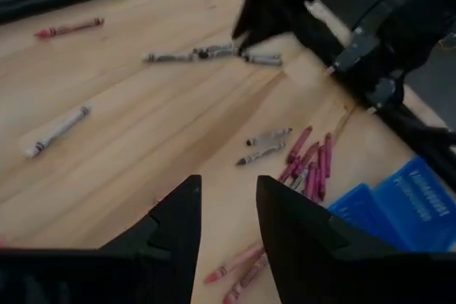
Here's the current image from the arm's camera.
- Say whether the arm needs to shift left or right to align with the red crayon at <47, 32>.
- left
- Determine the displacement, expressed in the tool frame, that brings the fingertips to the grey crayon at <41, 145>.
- left 17 centimeters, down 5 centimeters, forward 18 centimeters
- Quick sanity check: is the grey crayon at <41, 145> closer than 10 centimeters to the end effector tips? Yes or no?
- no
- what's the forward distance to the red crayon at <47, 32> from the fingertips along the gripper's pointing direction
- 29 centimeters
